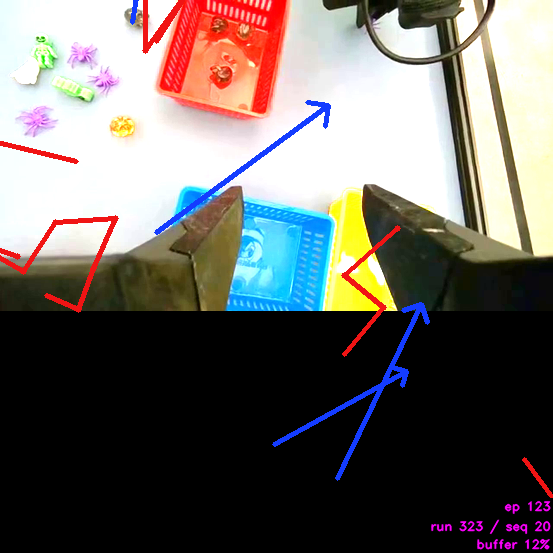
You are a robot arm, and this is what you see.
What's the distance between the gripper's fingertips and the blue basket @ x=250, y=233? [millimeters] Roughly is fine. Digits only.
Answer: 217
